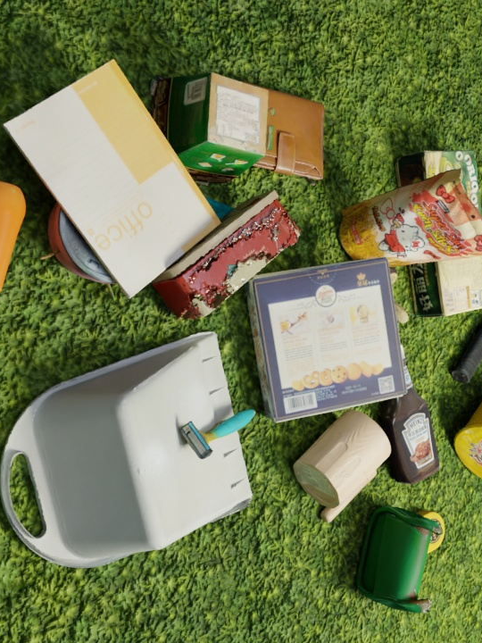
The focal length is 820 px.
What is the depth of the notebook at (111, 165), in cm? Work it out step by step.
Edge pixels: (58, 90), (173, 263)
Real size ≈ 21.5 cm
Size in the image = sqrt((173 - 58)^2 + (263 - 90)^2) = 208 px
Distance = focal length * real size / size in the image = 820 * 21.5 / 208 = 84.8 cm
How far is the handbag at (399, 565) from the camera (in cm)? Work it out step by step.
Edge pixels: (409, 510), (389, 607)
Real size ≈ 13.2 cm
Size in the image = sqrt((409 - 389)^2 + (607 - 510)^2) = 99 px
Distance = focal length * real size / size in the image = 820 * 13.2 / 99 = 109.3 cm
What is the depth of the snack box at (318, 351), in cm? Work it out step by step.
Edge pixels: (312, 266), (335, 411)
Real size ≈ 18.6 cm
Size in the image = sqrt((335 - 312)^2 + (411 - 266)^2) = 147 px
Distance = focal length * real size / size in the image = 820 * 18.6 / 147 = 103.8 cm
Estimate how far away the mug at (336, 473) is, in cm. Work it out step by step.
Edge pixels: (378, 424), (309, 495)
Real size ≈ 13.0 cm
Size in the image = sqrt((378 - 309)^2 + (495 - 424)^2) = 99 px
Distance = focal length * real size / size in the image = 820 * 13.0 / 99 = 107.7 cm
